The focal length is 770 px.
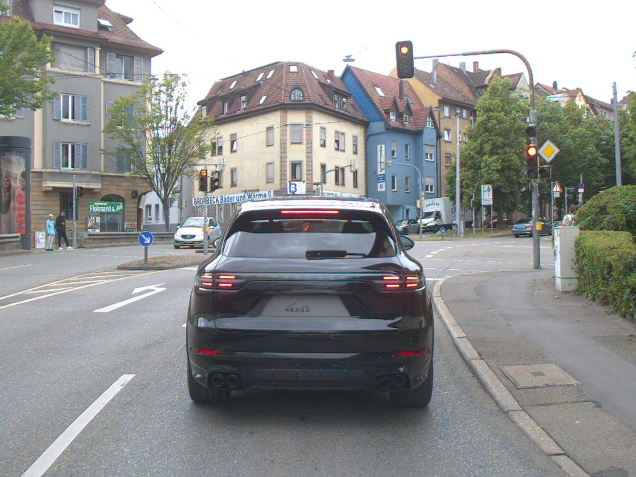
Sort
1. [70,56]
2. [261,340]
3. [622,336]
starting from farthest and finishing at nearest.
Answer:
1. [70,56]
2. [622,336]
3. [261,340]

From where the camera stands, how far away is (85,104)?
176 feet

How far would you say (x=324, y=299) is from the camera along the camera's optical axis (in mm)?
5530

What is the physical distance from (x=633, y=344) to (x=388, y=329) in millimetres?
3862

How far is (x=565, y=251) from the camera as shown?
1304cm

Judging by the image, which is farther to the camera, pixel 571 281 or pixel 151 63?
pixel 151 63

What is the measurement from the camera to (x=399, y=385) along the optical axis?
5679 mm

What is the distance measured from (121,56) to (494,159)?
30.5 meters

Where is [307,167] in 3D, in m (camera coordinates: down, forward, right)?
(-6.13, 68.98, -0.93)

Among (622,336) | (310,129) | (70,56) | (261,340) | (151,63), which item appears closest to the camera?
(261,340)

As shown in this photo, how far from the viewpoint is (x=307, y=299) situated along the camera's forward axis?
553 centimetres

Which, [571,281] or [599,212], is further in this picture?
[599,212]

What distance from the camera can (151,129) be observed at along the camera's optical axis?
1931 inches

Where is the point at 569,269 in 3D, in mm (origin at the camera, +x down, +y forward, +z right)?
(493, 13045, 4219)

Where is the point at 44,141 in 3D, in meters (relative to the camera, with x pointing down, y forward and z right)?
(-6.37, 52.28, -18.78)

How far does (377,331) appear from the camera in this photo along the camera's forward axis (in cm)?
557

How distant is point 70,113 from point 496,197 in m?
35.1

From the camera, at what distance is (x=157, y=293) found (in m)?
14.7

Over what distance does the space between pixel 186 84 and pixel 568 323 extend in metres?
44.0

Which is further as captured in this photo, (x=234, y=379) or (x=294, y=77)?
(x=294, y=77)

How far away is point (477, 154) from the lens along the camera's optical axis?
65.3 metres

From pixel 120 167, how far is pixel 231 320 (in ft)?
154

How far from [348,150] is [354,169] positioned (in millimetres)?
10325
